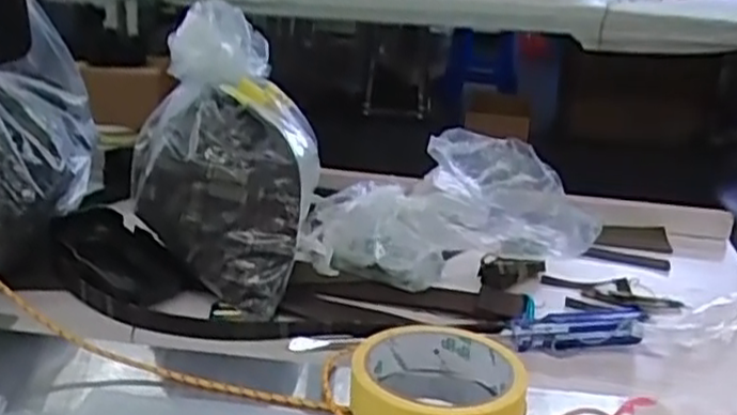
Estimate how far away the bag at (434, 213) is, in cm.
58.2
